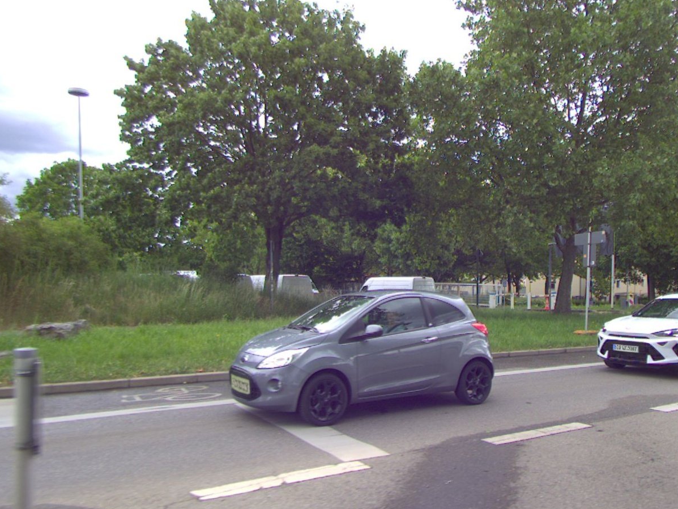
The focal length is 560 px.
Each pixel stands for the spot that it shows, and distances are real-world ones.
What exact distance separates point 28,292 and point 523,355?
12.9m

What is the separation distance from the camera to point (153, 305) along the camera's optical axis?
17578 mm

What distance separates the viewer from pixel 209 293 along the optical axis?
1926 cm

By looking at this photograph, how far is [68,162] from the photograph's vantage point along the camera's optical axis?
1801 inches

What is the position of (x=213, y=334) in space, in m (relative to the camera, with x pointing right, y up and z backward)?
(-2.50, -1.54, -11.27)

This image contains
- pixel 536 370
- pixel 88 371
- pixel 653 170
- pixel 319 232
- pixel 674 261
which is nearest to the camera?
pixel 88 371

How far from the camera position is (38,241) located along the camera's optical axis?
17.7 m

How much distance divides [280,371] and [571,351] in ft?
28.3

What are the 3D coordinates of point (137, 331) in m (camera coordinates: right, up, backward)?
(-3.96, -1.48, -11.21)

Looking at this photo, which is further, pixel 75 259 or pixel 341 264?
pixel 341 264

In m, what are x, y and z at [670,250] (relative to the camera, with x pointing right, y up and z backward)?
(24.26, 0.31, -39.43)

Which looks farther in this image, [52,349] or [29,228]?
[29,228]

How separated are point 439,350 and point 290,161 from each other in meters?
13.6

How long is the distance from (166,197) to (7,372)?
43.1 ft

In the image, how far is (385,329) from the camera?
21.8 ft

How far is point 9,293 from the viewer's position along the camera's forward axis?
15271mm

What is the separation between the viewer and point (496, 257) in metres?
59.4

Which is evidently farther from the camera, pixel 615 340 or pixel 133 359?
pixel 615 340

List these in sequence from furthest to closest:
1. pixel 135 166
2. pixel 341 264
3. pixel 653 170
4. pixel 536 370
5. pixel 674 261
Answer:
1. pixel 341 264
2. pixel 674 261
3. pixel 135 166
4. pixel 653 170
5. pixel 536 370

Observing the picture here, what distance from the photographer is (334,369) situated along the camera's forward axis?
637 cm

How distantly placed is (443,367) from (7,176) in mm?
13600

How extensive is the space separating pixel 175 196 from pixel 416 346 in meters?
16.8

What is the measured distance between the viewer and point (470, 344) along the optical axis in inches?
286
